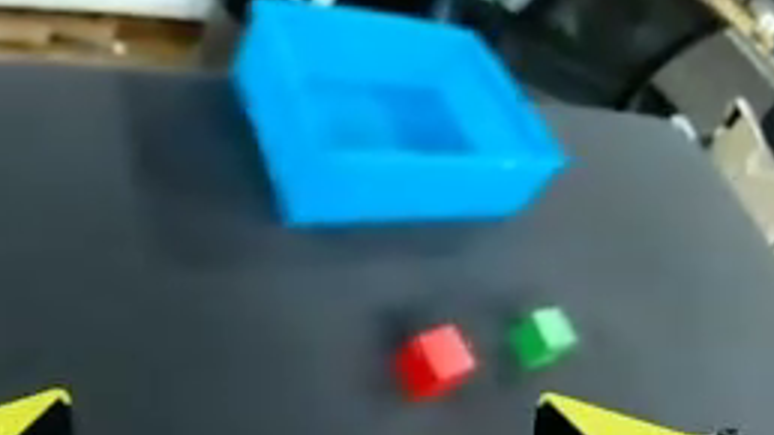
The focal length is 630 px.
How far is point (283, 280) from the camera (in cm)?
38.3
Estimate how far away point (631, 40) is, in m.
1.350
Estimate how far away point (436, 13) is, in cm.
194.0
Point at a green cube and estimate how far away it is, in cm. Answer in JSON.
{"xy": [547, 337], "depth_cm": 39.7}
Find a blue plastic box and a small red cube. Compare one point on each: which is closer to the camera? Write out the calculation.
Blue plastic box: at (391, 118), depth ≈ 54.8 cm
Small red cube: at (439, 358), depth ≈ 35.1 cm
Comparison: 35.1 < 54.8
Closer to the camera: small red cube
